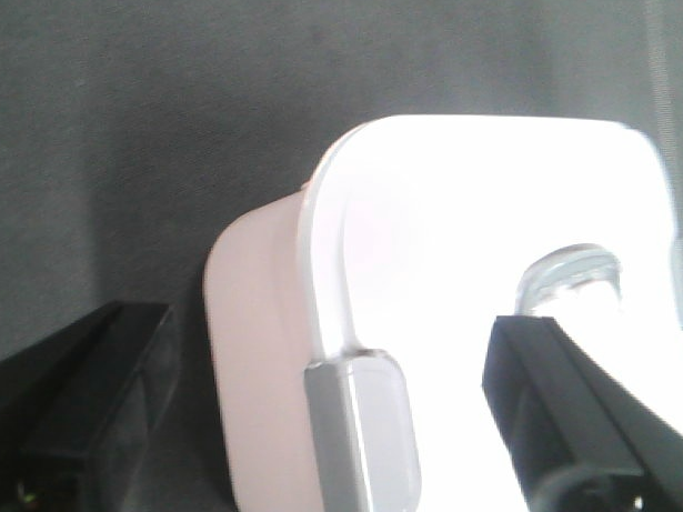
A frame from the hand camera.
does the camera sit more than 0.6 meters from the point at 223,212
Return JSON.
Answer:
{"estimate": false}
Tell me the distance between the point at 223,212 and the grey clip at 359,432. Answer in m. Return JSON.
Answer:
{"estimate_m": 0.199}
Tell me how far into the scene the grey clip at 359,432 sits, measured from the camera. Answer in m. Return JSON.
Answer:
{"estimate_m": 0.182}
Estimate the distance from the camera to the point at 153,345. Answer in m. Return JSON.
Answer:
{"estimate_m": 0.102}
